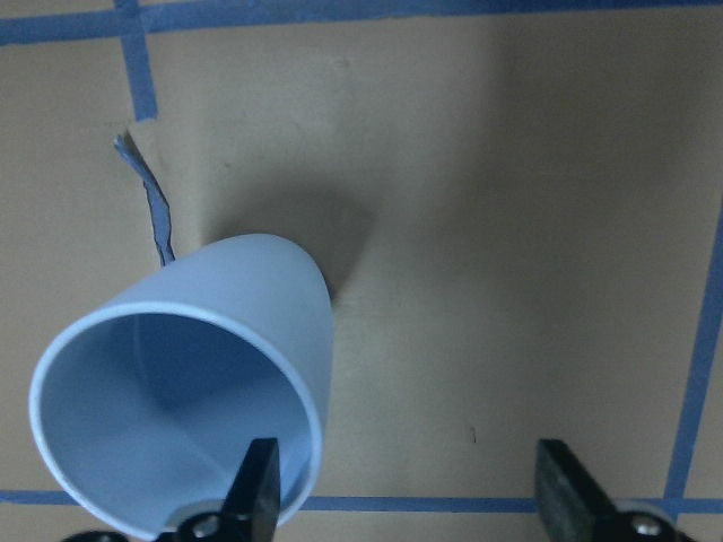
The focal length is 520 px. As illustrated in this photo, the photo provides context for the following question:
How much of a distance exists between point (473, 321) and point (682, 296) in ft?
0.297

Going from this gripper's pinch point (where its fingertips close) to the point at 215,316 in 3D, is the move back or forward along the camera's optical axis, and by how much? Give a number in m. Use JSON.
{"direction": "back", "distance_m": 0.034}

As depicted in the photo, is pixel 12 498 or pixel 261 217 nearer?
pixel 261 217

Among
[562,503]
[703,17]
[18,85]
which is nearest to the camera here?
[562,503]

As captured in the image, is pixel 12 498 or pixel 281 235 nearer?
pixel 281 235

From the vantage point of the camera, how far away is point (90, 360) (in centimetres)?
16.0

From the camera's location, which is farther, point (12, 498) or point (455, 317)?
point (12, 498)

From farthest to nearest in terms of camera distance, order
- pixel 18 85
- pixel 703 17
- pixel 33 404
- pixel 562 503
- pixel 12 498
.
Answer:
pixel 12 498
pixel 18 85
pixel 703 17
pixel 33 404
pixel 562 503

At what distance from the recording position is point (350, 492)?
27.6 centimetres

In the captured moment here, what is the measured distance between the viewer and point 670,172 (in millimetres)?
210

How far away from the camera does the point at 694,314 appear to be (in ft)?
0.757

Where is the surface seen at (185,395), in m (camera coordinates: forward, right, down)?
(0.200, -0.068, 0.047)

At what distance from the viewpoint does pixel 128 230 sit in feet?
0.762

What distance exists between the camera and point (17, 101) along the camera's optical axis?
215 millimetres

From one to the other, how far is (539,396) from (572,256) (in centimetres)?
7.1

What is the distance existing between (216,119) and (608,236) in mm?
170

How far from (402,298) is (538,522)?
119mm

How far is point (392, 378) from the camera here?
25.1 cm

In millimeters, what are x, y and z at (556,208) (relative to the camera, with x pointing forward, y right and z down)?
(218, 80, -27)

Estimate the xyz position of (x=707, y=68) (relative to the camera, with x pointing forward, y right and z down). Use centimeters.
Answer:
(19.6, 12.9, -7.7)

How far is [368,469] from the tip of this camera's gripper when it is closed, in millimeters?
119

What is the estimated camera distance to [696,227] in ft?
0.713

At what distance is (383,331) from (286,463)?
11.5cm

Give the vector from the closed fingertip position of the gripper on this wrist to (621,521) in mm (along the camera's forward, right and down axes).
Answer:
(-55, 40, -7)

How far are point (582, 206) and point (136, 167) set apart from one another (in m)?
0.188

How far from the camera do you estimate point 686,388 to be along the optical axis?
9.59 inches

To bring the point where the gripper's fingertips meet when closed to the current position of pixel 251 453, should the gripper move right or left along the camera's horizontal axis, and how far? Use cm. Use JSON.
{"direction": "left", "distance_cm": 4.2}
